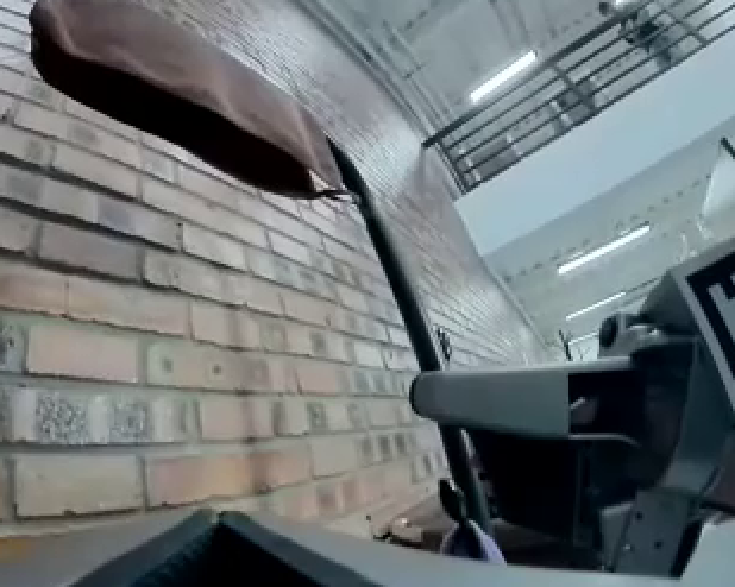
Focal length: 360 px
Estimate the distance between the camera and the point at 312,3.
369.3 centimetres.

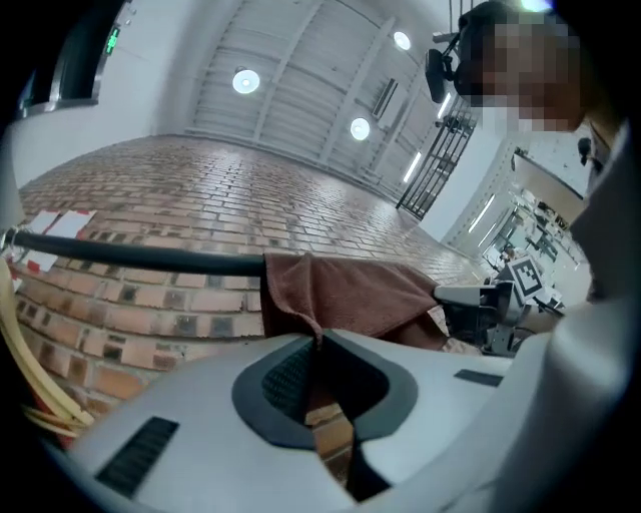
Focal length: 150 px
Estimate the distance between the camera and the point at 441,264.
142.1 centimetres.

